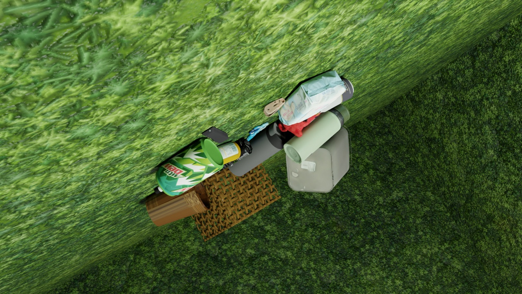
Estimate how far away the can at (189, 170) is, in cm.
86.9
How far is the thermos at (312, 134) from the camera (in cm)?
114.4
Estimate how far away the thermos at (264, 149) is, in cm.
122.0
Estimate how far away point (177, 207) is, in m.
1.121
